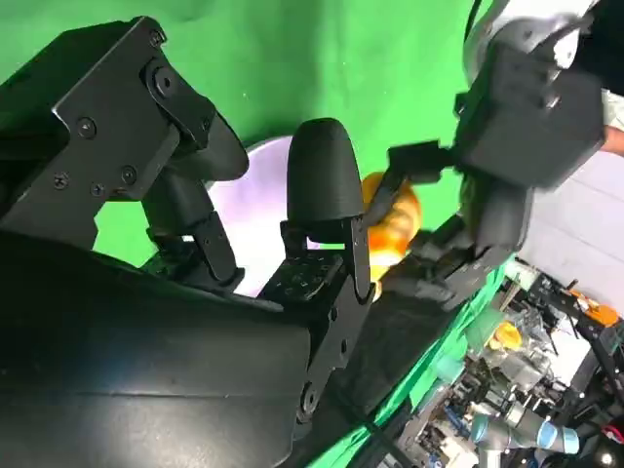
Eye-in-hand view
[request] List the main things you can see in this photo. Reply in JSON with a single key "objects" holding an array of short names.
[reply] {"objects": ["black robot hand in the foreground", "second black robot hand", "golden-brown bread-like item", "pale round plate", "green cloth-like surface", "cluttered background items"]}
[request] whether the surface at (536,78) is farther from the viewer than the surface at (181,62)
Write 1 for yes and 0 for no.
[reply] 0
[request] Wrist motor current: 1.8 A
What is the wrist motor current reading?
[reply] The wrist motor current reads 1.8 A.
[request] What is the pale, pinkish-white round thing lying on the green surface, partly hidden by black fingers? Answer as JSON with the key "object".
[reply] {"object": "plate"}
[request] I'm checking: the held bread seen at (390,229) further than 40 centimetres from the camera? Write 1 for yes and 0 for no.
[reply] 0
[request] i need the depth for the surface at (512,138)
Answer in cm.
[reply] ~18.4 centimetres
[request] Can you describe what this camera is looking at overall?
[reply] The view is filled by black mechanical fingers in the foreground, with another black robot hand beyond them near a shiny golden-brown item. Behind them are a bright green surface and a pale plate. A cluttered area with assorted equipment and objects shows at the lower right.
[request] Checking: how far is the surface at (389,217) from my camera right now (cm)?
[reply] ~25.9 centimetres
